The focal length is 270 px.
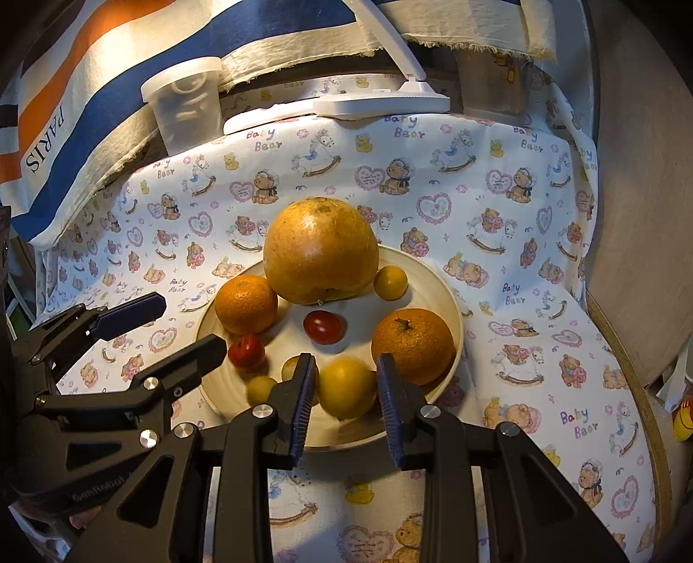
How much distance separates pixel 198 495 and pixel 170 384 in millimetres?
57

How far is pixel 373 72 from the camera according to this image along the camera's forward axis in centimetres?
24.9

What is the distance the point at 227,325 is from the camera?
18.8 cm

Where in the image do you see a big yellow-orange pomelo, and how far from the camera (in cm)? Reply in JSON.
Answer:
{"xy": [321, 249], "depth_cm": 15.9}

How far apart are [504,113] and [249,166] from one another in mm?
266

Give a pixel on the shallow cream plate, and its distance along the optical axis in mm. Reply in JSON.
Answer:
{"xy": [451, 303], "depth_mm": 182}

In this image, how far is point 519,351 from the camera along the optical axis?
7.05 inches

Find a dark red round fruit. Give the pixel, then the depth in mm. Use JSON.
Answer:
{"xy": [324, 327], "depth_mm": 178}

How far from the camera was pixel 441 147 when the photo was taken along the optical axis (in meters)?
0.208

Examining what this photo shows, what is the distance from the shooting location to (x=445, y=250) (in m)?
0.259

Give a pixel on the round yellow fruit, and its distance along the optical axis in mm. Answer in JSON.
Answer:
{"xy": [347, 388], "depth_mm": 106}

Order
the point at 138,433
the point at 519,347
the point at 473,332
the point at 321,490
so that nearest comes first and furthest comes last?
the point at 138,433 < the point at 321,490 < the point at 519,347 < the point at 473,332

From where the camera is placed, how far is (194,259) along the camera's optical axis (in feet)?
0.968

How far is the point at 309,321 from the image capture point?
18.3 centimetres

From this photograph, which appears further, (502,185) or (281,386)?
(502,185)

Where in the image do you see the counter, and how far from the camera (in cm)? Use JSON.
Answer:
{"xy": [520, 243], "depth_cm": 22.4}

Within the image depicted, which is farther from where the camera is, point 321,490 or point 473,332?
point 473,332

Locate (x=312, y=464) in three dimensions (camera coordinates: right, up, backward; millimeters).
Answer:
(-19, -97, -127)

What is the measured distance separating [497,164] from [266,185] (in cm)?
23.1

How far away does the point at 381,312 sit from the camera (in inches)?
8.20

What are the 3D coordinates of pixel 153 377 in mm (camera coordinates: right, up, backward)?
(-83, -36, -88)

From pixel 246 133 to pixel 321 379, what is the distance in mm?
236
